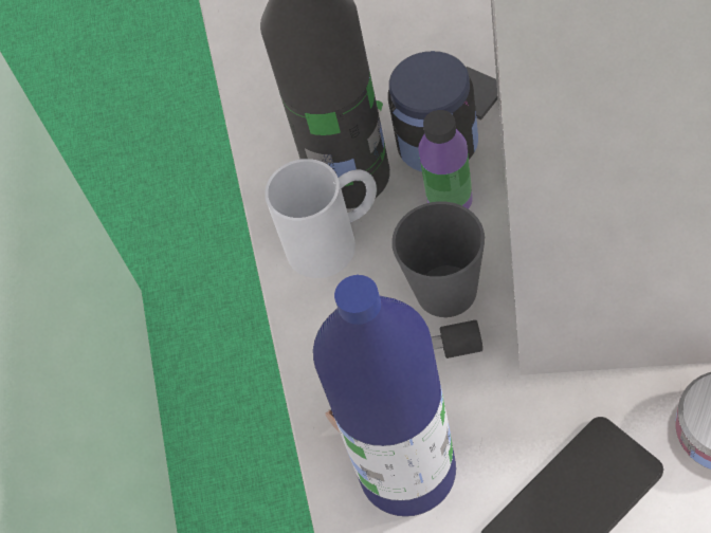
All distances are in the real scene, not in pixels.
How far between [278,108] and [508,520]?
0.536 m

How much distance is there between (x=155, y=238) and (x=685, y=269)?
1543 mm

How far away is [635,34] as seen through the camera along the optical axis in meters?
0.709

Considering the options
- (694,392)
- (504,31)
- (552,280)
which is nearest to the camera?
(504,31)

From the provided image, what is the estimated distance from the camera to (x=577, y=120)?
778 mm

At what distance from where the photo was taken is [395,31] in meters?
1.342

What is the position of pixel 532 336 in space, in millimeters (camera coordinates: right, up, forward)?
(154, -61, 1029)

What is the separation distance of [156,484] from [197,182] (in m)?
0.694

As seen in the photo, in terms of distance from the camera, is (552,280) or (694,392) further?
(694,392)

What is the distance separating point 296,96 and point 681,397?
434 mm

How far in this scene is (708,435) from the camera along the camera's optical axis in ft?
3.272

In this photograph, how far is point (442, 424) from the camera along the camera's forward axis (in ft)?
3.101

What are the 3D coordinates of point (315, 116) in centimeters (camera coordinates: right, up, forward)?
(-3.7, 13.9, 109.5)

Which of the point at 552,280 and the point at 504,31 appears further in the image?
the point at 552,280

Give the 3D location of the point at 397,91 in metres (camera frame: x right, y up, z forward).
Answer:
(0.041, 0.172, 1.160)

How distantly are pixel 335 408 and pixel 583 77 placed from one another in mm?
309

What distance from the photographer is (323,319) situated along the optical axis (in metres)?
1.154

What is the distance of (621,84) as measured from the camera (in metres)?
0.747

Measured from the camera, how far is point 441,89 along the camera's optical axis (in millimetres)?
1153

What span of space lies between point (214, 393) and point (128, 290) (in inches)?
9.65

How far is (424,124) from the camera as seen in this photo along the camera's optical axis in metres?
1.105

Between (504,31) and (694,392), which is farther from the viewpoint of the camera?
(694,392)

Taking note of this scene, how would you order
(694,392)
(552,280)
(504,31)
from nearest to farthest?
(504,31) < (552,280) < (694,392)
